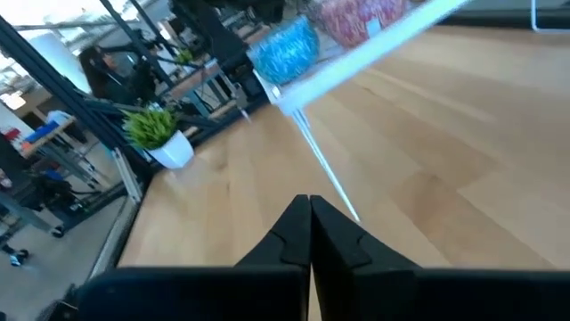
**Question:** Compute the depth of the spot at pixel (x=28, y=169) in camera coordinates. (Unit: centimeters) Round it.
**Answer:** 75 cm

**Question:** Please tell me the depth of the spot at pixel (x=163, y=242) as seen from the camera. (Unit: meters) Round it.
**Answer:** 0.46 m

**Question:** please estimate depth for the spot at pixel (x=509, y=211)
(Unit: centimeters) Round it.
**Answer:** 22 cm

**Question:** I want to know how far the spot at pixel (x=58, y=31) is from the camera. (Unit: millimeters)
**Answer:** 3686 mm

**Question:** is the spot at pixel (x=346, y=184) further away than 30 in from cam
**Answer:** no

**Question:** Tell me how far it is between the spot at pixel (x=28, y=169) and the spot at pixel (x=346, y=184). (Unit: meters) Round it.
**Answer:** 0.85 m

